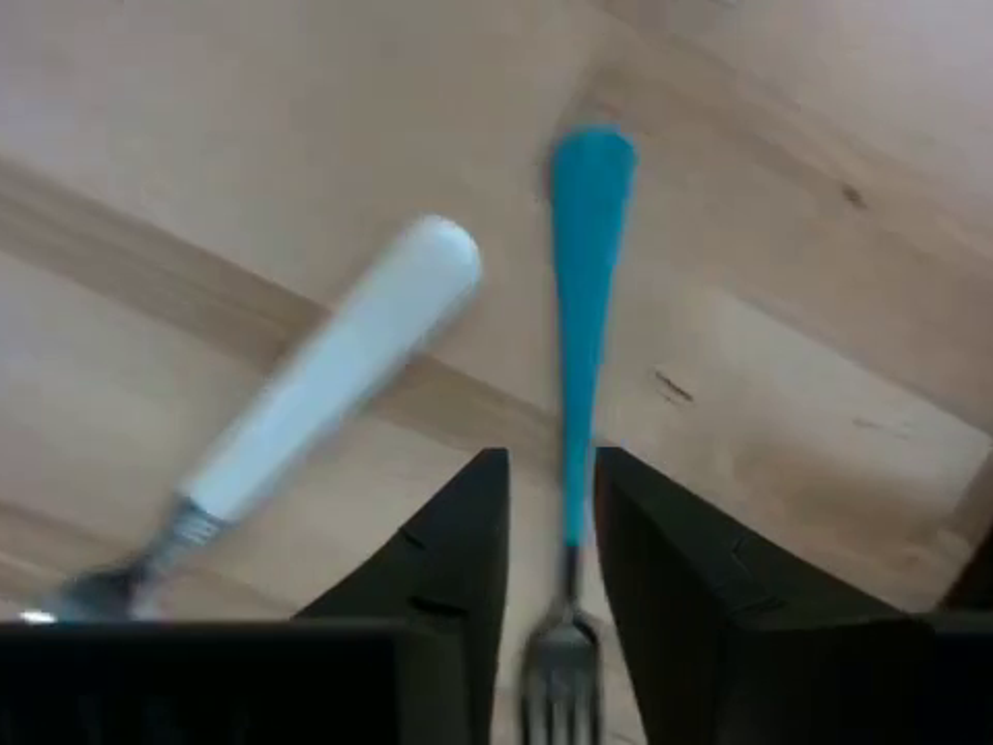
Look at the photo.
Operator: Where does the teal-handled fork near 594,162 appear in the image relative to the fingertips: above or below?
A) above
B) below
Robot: A) above
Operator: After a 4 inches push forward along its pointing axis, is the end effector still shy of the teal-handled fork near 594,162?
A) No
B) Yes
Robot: A) No
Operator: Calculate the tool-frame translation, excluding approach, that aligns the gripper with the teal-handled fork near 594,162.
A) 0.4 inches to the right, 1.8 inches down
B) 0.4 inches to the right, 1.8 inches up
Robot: B) 0.4 inches to the right, 1.8 inches up
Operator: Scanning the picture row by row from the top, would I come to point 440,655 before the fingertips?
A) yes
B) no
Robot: B) no
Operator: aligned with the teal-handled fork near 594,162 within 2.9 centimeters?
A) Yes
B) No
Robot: B) No
